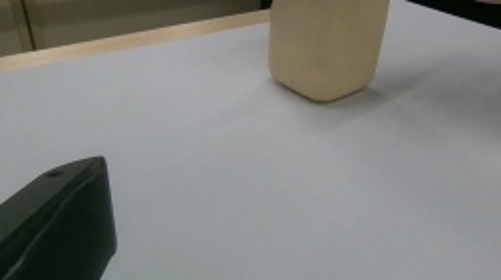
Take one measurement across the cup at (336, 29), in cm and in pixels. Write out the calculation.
Actual size ≈ 9.6 cm
Edges: (270, 20), (380, 36)
Apparent size = √((380 − 270)² + (36 − 20)²) = 111 px
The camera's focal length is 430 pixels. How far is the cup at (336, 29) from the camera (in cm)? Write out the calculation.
Distance = focal length × actual size / apparent size = 430 × 9.6 / 111 = 37.2 cm
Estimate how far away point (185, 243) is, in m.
0.233
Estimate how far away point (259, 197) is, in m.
0.269
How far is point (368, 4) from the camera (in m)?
0.343
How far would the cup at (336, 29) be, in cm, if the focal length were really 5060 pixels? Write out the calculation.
Distance = focal length × actual size / apparent size = 5060 × 9.6 / 111 = 437.6 cm
